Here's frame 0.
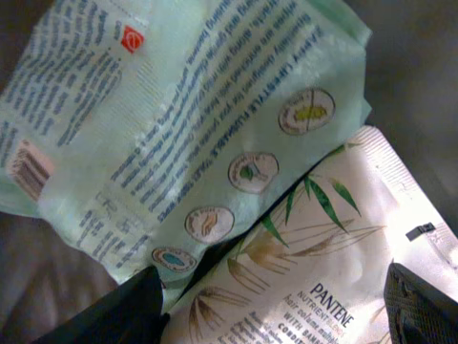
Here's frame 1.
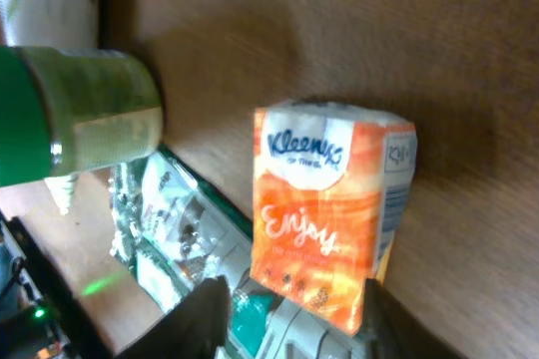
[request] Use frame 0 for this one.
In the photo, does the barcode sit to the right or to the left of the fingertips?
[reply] left
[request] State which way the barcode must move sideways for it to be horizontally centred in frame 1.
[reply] left
